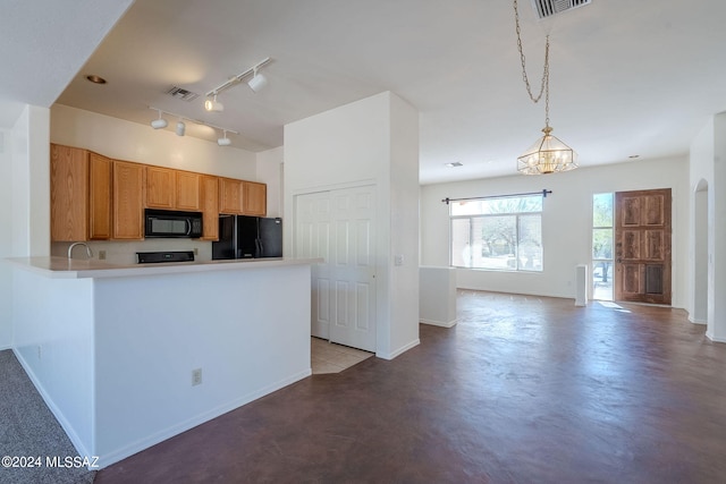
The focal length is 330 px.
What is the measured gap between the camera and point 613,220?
7160 millimetres

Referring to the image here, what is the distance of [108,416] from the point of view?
1.92 m

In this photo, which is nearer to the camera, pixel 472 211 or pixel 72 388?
pixel 72 388

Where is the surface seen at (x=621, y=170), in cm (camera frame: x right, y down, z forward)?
(547, -152, 706)

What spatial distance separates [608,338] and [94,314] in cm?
557

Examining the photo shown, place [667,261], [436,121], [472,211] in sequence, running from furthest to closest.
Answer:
[472,211], [667,261], [436,121]

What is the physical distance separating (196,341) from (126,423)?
57 centimetres

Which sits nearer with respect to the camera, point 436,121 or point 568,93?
point 568,93

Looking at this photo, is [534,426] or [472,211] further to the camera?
[472,211]

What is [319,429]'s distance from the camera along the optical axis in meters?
2.30

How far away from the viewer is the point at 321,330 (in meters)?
4.40

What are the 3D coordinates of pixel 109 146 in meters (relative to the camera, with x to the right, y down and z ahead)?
(-3.34, -1.26, 4.39)

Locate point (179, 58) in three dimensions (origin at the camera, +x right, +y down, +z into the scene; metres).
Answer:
(-1.62, -1.63, 2.95)

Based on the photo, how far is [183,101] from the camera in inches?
151

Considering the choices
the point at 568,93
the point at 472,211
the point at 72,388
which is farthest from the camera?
the point at 472,211

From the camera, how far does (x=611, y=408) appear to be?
2609 mm

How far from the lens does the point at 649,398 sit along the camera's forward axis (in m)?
2.78

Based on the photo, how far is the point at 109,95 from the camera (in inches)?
146

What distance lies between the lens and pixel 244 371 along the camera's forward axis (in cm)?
263

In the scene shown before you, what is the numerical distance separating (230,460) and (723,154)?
6415mm

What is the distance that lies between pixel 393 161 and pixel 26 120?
3633mm

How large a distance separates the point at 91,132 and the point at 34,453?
379 centimetres

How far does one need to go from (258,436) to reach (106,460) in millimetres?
827
